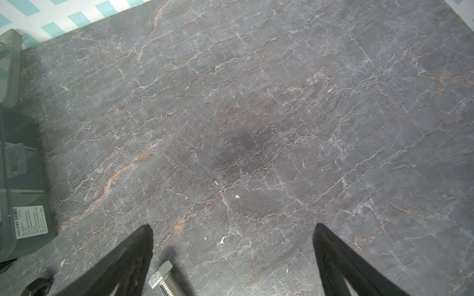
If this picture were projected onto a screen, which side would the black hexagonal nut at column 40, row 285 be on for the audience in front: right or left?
left
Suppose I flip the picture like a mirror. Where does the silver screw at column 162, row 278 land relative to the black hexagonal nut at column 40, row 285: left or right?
left
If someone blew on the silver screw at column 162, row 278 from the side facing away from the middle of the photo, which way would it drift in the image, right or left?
right
